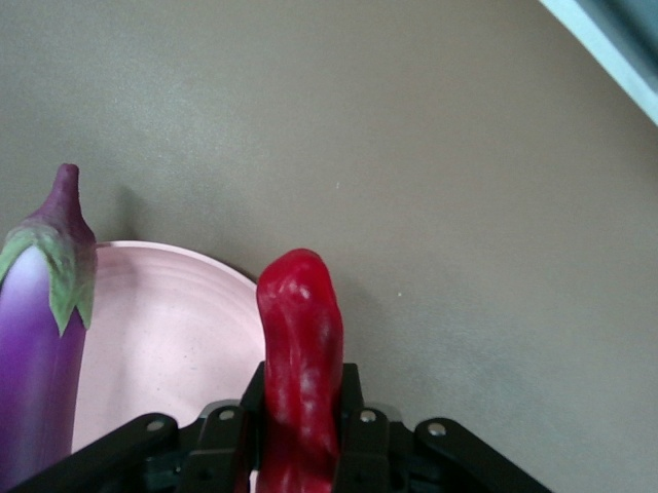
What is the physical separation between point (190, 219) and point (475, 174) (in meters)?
0.170

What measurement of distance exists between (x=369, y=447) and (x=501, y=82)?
0.226 meters

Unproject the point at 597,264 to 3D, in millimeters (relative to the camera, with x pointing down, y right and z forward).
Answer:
(9, 172, 255)

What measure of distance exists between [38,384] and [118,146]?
12.5 centimetres

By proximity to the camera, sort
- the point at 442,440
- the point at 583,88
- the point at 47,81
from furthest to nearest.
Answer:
the point at 583,88, the point at 47,81, the point at 442,440

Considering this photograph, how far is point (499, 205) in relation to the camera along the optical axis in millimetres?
245

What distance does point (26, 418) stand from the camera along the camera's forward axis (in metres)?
0.164

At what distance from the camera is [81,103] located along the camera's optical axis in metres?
0.214

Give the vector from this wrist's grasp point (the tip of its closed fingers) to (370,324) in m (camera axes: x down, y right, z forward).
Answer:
(-0.018, 0.034, 0.077)

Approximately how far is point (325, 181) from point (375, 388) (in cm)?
13.0

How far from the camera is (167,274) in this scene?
0.213 meters

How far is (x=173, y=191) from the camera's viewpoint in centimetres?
22.2

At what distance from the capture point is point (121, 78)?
215mm

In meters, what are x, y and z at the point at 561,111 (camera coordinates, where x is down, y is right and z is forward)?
(-0.087, 0.142, 0.245)

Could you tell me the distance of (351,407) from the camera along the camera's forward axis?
126 mm

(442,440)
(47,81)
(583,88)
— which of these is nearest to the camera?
(442,440)

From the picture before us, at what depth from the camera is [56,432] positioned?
0.175 m

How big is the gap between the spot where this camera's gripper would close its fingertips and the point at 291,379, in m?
0.050

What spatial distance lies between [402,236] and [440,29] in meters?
0.124

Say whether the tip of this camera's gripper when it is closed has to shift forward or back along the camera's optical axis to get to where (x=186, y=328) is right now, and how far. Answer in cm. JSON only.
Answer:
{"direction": "forward", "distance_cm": 5.6}

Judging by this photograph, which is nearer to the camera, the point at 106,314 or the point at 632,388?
the point at 106,314

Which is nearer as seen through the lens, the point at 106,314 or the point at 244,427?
the point at 244,427

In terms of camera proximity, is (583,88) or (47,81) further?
(583,88)

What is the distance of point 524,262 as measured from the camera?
0.250m

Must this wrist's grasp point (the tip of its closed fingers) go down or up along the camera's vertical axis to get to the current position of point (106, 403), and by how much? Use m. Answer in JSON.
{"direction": "down", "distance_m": 0.022}

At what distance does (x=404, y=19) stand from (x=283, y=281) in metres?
0.190

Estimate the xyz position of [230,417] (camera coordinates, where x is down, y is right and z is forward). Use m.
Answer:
(0.049, -0.030, 0.116)
